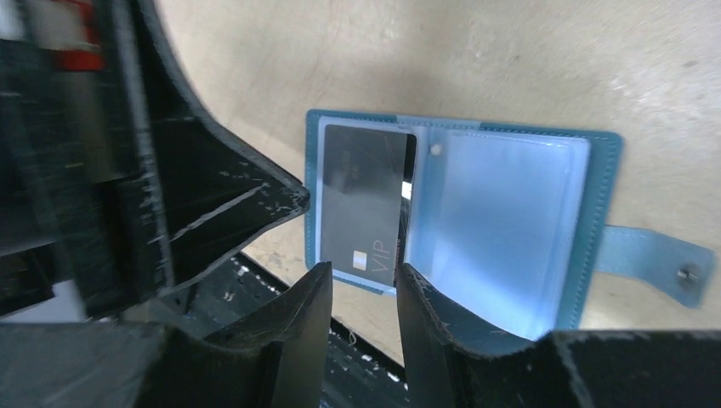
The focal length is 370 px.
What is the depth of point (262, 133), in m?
0.238
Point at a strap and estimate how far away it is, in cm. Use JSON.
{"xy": [644, 255], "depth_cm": 15.7}
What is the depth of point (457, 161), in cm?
17.6
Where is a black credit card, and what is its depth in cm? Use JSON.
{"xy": [369, 156], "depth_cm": 19.7}
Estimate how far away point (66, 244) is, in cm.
9.2
